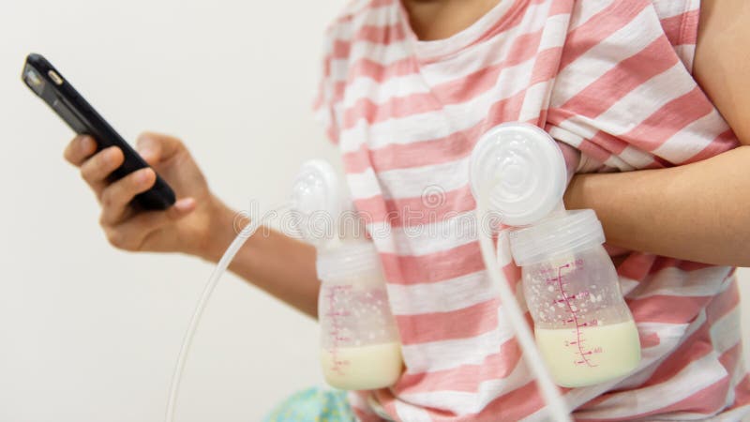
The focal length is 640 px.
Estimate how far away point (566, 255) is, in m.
0.41
